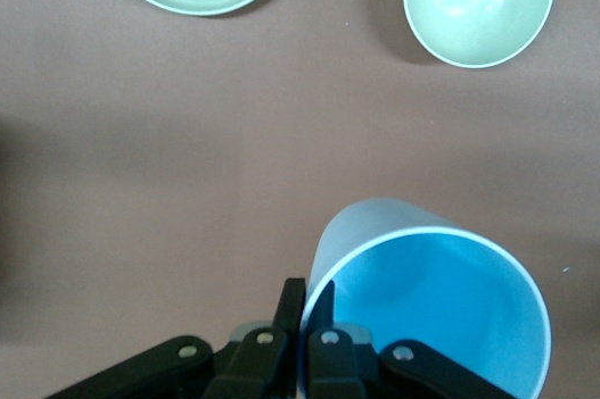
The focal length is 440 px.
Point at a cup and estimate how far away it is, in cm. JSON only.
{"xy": [414, 276], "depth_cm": 22.0}
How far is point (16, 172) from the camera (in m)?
0.47
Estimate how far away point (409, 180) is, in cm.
48.5
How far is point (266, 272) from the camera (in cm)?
50.6
